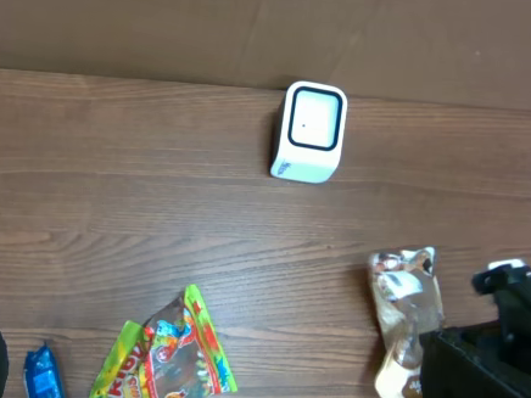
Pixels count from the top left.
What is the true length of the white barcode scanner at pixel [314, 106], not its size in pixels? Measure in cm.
13.8 cm
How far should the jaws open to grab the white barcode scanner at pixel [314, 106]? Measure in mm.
92 mm
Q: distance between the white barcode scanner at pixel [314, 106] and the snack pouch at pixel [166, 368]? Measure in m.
0.392 m
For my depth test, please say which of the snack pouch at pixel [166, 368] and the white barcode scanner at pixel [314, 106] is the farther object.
The white barcode scanner
